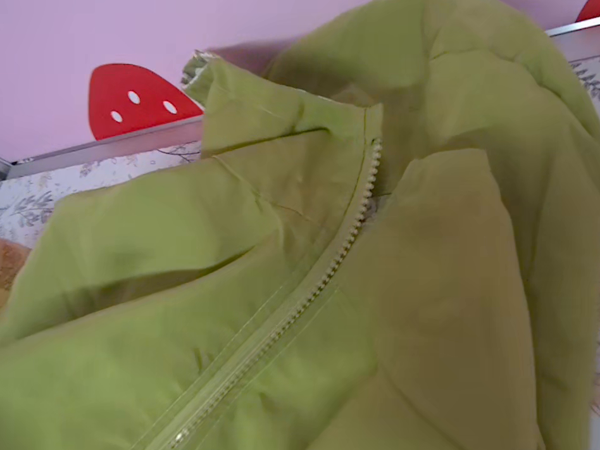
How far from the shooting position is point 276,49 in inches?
12.07

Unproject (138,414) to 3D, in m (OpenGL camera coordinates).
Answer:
(-0.071, -0.079, -0.188)

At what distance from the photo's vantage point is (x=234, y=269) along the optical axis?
0.188 metres

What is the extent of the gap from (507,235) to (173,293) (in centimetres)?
13.9

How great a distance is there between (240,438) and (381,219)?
107 millimetres

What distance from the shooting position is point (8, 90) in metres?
0.417

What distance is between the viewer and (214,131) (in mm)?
224

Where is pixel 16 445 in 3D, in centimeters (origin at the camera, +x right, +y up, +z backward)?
(-13.1, -9.6, -19.7)

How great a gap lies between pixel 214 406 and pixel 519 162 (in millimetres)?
160

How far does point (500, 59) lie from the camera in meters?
0.185

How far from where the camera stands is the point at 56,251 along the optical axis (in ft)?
0.776

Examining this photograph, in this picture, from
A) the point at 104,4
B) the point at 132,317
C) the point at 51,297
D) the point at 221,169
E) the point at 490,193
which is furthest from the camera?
the point at 104,4

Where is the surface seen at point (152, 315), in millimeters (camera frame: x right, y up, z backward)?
(-64, -37, -188)

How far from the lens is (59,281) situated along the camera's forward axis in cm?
23.2

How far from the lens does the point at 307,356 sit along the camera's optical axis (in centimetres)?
18.0

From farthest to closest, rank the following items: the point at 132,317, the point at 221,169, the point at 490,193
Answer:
the point at 221,169 > the point at 132,317 > the point at 490,193

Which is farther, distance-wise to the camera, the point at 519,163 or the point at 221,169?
the point at 221,169

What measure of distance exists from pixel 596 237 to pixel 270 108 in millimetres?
155

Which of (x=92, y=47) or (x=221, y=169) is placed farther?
(x=92, y=47)

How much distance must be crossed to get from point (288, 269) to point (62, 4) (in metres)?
0.264

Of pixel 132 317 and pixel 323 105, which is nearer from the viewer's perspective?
pixel 132 317

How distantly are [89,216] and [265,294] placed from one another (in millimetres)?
108

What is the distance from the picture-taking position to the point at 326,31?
256 mm
